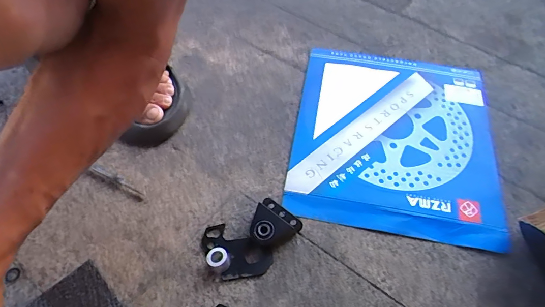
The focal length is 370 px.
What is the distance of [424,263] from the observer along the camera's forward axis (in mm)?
373

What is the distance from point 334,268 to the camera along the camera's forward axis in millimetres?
369

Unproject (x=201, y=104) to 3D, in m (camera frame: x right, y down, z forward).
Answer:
(-0.093, -0.063, 0.478)

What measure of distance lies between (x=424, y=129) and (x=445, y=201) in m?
0.10

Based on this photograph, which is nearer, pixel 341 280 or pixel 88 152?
pixel 88 152

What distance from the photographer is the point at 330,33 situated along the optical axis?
0.55 metres

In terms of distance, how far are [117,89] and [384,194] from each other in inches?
11.40

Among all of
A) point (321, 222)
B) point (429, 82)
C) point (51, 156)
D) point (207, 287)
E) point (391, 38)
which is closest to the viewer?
point (51, 156)

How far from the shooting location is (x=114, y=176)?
0.41 m

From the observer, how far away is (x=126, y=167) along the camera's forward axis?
43.1cm

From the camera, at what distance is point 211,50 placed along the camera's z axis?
0.54 metres

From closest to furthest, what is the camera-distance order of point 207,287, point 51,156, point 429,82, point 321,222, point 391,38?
point 51,156 → point 207,287 → point 321,222 → point 429,82 → point 391,38

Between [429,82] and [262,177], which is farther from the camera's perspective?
[429,82]

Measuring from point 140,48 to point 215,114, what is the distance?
196mm

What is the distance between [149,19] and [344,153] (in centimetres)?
26.4

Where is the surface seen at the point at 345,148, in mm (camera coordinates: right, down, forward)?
(88, -6, 440)

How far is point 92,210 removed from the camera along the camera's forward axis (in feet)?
1.31

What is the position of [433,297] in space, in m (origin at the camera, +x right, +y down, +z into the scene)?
(0.157, 0.140, 0.355)

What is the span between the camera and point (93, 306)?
1.097ft

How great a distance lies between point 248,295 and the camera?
35.5 centimetres

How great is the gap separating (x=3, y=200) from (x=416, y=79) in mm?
469

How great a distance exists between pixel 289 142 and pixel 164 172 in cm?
15.2
